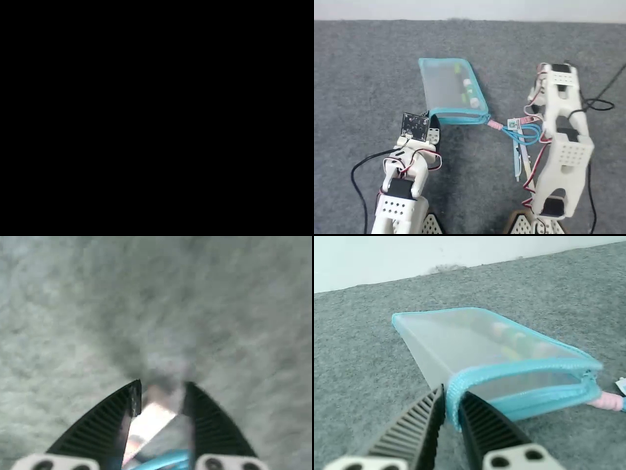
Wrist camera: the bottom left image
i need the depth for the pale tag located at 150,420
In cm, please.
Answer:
Its depth is about 12.7 centimeters.
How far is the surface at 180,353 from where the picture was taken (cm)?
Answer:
The camera is 11.7 centimeters from the surface at 180,353.
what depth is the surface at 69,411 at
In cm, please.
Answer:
13.8 centimeters, roughly.
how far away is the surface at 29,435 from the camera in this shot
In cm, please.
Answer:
Depth: 14.9 centimeters.
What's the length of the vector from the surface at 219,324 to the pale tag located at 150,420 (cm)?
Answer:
It comes to 6.4 centimeters.
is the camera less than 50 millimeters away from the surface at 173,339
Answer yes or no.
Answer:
No.
